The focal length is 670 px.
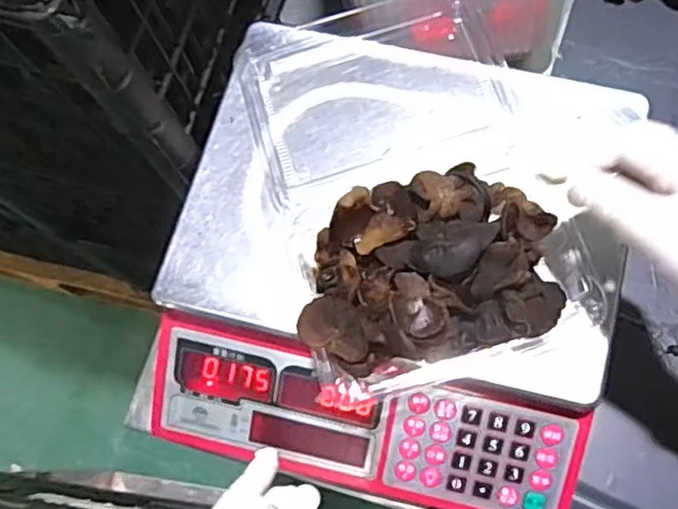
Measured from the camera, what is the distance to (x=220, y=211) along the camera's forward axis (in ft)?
1.512

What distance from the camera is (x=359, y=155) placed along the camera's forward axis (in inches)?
18.11

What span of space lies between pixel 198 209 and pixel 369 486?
0.726 feet

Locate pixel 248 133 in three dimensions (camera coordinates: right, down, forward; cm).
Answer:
(-6.1, -8.2, 47.0)

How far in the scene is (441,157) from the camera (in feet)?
1.465

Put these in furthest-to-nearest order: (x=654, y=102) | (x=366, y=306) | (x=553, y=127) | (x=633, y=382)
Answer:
(x=654, y=102), (x=633, y=382), (x=553, y=127), (x=366, y=306)

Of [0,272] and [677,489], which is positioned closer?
[677,489]

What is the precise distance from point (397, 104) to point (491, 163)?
0.078 m

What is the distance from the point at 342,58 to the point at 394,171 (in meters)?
0.093

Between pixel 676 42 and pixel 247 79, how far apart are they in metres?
0.377

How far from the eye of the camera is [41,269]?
1294mm

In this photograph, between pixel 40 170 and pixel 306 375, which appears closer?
pixel 306 375

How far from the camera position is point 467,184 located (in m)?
0.395

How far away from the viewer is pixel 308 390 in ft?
1.516

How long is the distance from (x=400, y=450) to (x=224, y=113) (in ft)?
0.859

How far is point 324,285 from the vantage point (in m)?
0.401

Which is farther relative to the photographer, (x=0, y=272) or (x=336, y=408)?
(x=0, y=272)

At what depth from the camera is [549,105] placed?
447 mm

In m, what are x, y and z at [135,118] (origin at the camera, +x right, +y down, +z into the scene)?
(-0.145, -0.097, 0.504)

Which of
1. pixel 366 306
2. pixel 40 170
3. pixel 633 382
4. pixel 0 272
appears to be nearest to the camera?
pixel 366 306

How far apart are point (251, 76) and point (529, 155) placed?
200 millimetres

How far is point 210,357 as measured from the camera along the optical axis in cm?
47.6

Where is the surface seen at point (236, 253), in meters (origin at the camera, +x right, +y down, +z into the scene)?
(-0.067, -0.001, 0.456)
